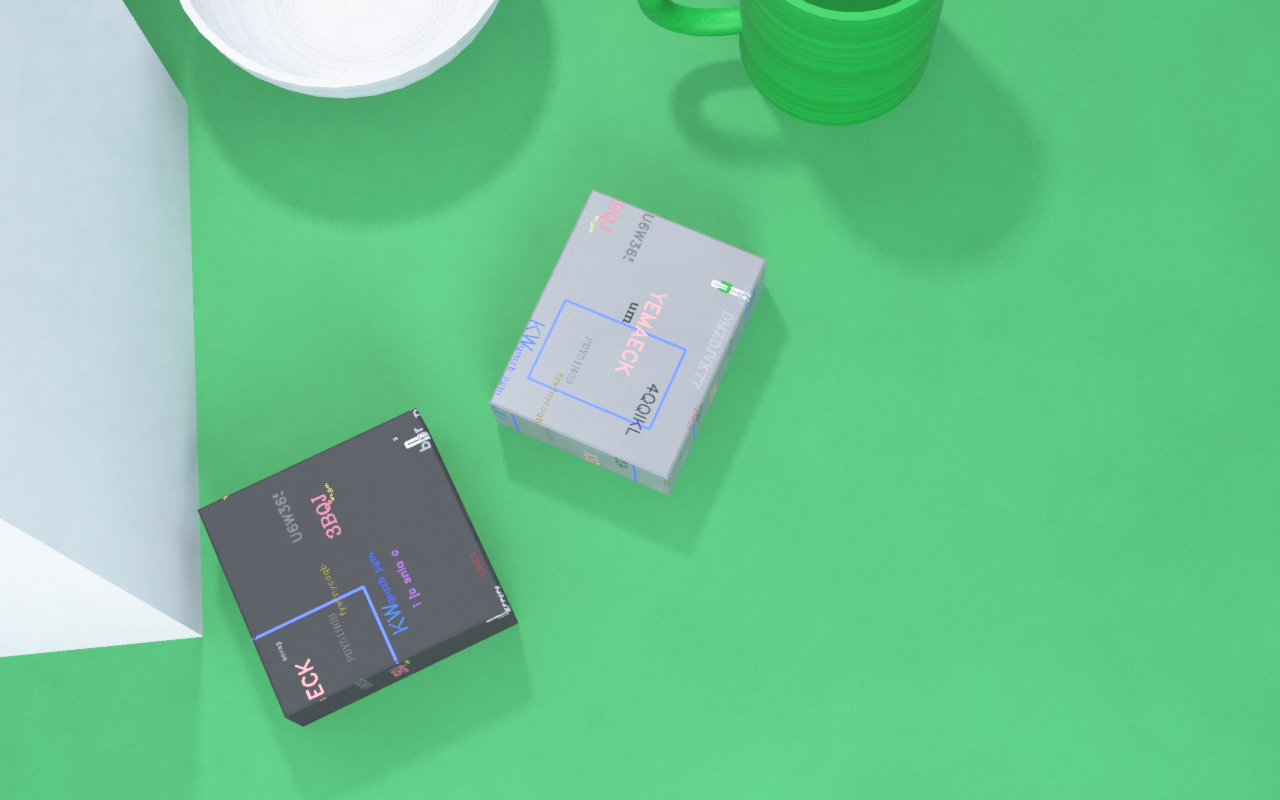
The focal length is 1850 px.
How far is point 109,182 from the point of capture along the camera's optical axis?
0.575 meters

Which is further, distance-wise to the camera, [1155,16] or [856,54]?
[1155,16]

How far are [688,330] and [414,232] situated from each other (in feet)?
0.370

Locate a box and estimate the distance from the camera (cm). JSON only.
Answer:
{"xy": [356, 568], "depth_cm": 60.7}

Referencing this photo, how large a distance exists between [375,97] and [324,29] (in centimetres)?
3.3

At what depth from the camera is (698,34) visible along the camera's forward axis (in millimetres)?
666

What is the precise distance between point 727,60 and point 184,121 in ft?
0.661

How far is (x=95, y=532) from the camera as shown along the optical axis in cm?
52.6

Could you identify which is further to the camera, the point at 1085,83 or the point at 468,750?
the point at 1085,83

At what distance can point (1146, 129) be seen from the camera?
0.672 m

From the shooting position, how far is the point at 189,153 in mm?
683

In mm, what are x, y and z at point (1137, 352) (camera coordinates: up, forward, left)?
(17, 649, -174)

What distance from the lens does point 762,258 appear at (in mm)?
636

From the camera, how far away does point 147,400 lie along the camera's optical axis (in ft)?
1.947

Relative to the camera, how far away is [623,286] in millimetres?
635

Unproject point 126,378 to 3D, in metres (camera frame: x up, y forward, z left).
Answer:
(0.007, 0.572, 0.159)

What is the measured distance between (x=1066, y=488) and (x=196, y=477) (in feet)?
0.990

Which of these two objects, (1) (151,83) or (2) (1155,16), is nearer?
(1) (151,83)
